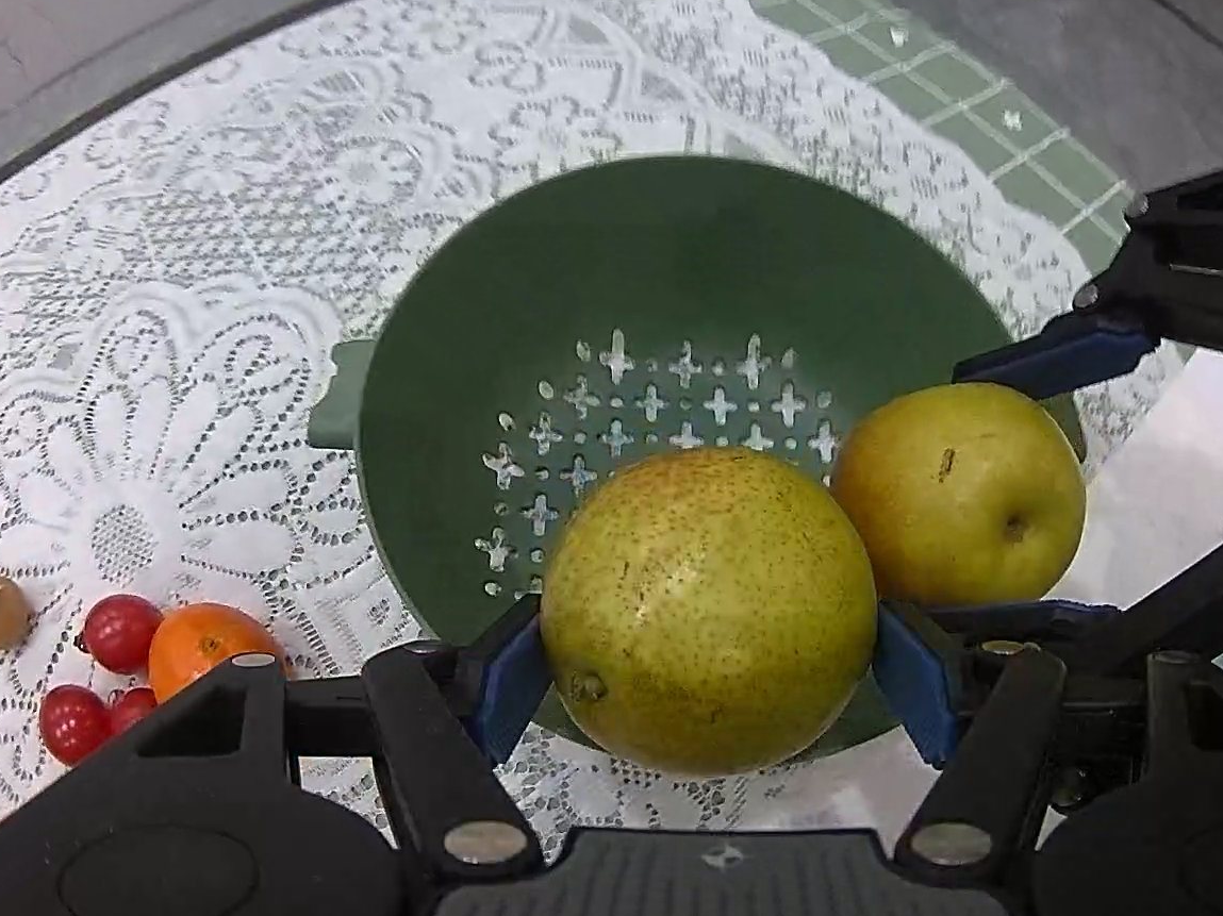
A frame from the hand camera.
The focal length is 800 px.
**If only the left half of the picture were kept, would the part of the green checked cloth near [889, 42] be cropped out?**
yes

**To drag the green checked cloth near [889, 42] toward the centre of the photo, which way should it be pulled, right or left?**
left

